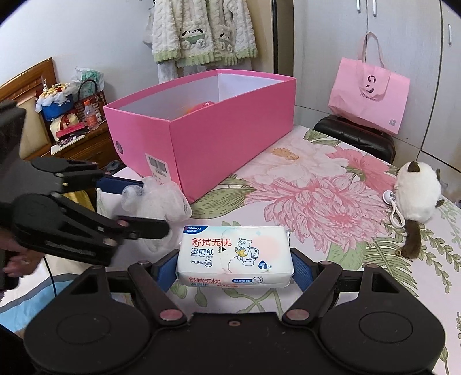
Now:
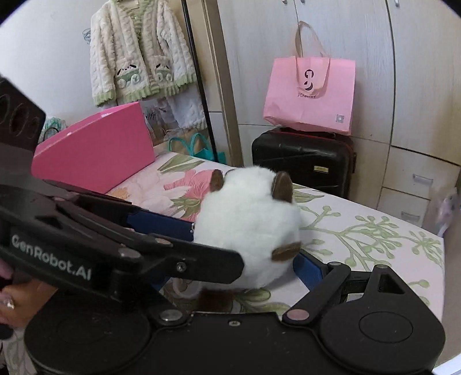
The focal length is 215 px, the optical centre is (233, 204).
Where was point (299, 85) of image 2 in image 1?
[362, 86]
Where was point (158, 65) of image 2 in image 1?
[221, 35]
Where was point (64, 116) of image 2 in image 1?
[104, 70]
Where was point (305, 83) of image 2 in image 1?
[368, 86]
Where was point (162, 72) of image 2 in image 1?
[225, 41]
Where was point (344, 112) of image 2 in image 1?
[396, 118]
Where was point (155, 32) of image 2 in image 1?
[222, 2]
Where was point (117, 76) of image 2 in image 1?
[182, 36]
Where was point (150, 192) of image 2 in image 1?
[318, 156]
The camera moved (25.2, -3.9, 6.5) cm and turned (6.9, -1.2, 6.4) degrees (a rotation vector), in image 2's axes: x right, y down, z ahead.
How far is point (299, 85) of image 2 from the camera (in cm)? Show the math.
Same point in image 1: (362, 86)
Lens distortion: too large to triangulate
Depth by eye ≈ 62.5 cm
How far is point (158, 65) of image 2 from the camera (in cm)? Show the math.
Same point in image 1: (221, 35)
Lens distortion: too large to triangulate
Depth by eye ≈ 87.3 cm
